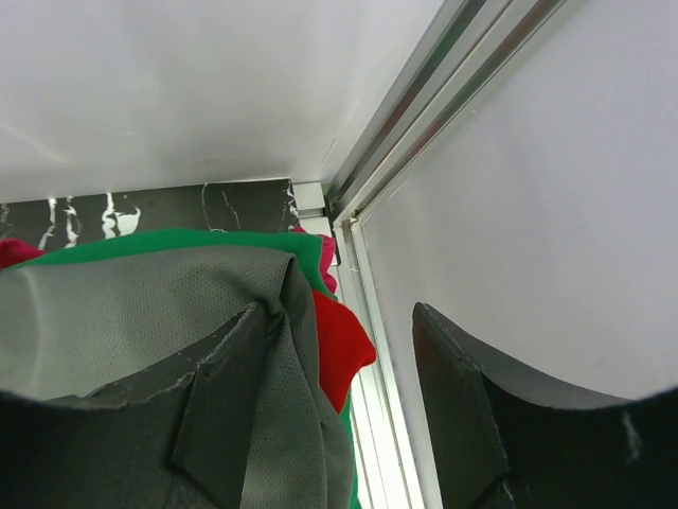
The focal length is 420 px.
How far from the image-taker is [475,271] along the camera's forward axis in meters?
0.22

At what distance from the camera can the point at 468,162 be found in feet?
0.69

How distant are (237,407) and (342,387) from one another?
0.238 ft

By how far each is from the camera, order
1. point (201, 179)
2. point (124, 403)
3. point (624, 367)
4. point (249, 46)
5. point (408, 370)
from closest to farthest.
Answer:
point (124, 403) → point (624, 367) → point (249, 46) → point (201, 179) → point (408, 370)

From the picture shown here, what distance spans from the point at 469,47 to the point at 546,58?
0.03 meters

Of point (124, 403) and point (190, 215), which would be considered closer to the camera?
point (124, 403)

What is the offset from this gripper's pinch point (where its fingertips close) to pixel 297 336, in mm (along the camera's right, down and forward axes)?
(-15, 9, 4)

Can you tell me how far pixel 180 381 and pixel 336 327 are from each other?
113 millimetres

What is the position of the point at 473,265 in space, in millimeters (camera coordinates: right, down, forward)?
(69, 4, 221)

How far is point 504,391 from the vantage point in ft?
0.24

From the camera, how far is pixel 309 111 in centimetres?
23.4

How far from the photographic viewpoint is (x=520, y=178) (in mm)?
181

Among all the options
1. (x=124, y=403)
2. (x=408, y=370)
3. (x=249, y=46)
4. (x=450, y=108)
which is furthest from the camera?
(x=408, y=370)

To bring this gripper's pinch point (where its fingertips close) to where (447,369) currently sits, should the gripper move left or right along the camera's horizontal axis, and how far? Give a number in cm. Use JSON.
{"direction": "right", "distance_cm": 2.7}

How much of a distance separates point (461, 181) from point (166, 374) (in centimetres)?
17.8

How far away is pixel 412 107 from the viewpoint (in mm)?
214

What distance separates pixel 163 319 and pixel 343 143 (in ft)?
0.57

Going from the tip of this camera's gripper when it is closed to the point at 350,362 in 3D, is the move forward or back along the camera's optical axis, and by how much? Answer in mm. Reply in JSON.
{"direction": "forward", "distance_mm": 34}

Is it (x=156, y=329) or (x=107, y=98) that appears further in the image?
(x=107, y=98)

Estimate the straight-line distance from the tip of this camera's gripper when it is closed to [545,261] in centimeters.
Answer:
9.4

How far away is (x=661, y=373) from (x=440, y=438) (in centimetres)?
8.6

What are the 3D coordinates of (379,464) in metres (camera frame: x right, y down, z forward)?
(0.028, 0.159, 0.319)

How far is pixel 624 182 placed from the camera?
0.454ft

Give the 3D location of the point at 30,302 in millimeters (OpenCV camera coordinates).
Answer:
(-126, 18, 165)

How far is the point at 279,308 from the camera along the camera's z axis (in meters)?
0.15

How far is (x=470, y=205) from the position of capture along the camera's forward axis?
0.21m

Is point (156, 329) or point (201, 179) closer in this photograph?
point (156, 329)
